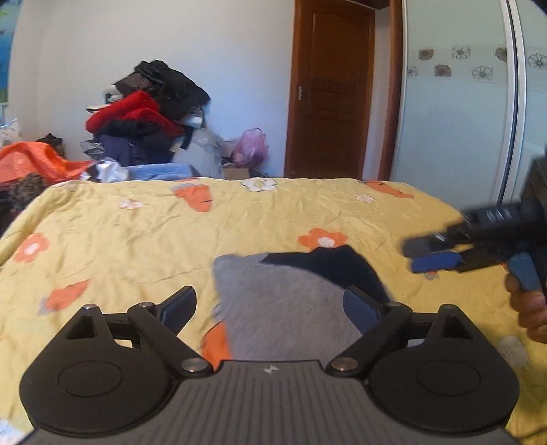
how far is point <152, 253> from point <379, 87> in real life 2718 millimetres
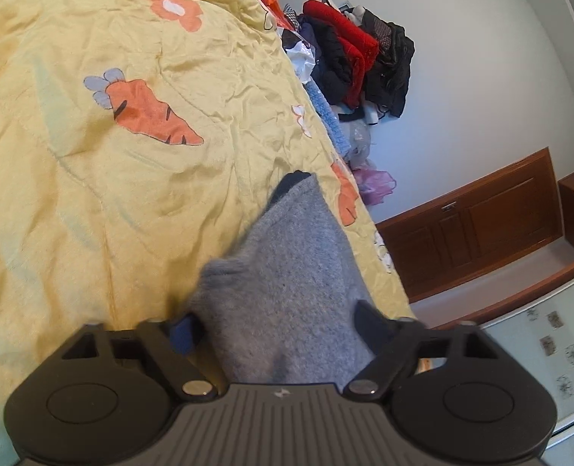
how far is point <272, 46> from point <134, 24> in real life 368 millimetres
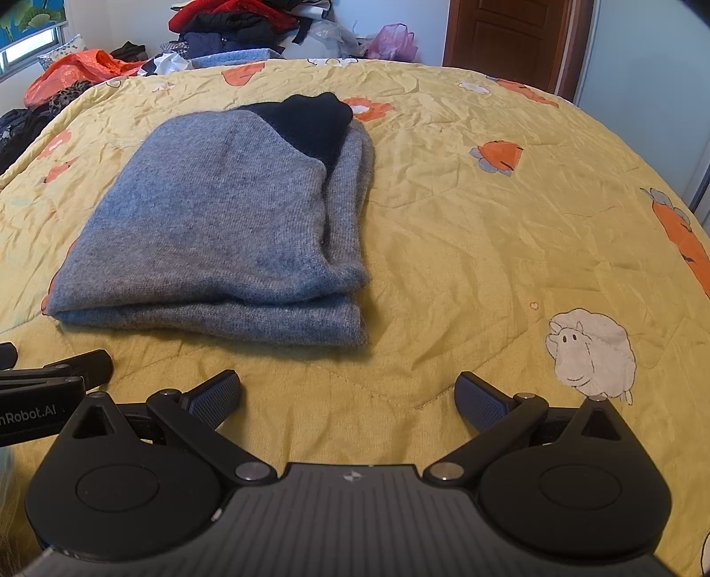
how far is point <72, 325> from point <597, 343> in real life 332 millimetres
